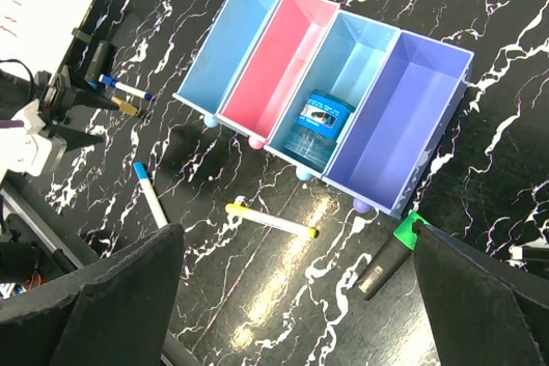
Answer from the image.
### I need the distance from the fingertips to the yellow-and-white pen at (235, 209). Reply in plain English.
Straight-line range from the fingertips to the yellow-and-white pen at (235, 209): 37.6cm.

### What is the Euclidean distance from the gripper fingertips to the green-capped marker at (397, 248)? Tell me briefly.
Distance from the fingertips to the green-capped marker at (397, 248): 29.4cm.

